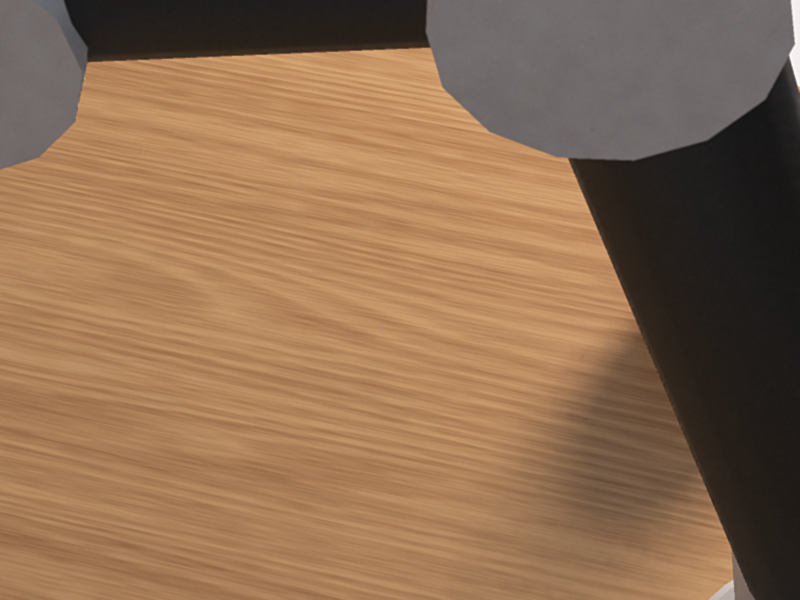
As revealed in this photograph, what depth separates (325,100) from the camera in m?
1.024

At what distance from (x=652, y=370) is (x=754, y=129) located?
0.420 m

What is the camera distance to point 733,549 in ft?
2.258

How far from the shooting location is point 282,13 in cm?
48.1

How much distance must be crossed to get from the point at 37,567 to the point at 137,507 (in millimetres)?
51

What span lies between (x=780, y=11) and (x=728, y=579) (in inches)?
17.68

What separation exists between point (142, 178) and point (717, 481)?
0.443 metres

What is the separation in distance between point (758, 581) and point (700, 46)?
284mm

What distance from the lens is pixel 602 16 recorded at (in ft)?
1.457

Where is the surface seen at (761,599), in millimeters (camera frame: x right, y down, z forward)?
(127, 106, 694)

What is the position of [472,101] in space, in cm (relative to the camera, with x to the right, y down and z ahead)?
(1.7, -4.7, 46.8)

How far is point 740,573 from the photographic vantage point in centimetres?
73.1

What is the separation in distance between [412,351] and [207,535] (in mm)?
135

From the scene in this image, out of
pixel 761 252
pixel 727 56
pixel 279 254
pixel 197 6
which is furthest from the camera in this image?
pixel 279 254

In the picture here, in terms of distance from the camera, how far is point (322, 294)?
3.097 ft

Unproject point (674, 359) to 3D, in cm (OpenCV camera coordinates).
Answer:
(8.1, 1.7, 57.9)

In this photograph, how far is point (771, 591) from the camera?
0.679m

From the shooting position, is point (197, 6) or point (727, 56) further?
point (197, 6)

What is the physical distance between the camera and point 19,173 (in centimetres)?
99.3

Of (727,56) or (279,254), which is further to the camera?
(279,254)

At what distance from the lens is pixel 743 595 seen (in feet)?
2.375

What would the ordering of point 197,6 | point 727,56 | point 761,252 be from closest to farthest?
point 727,56 < point 197,6 < point 761,252
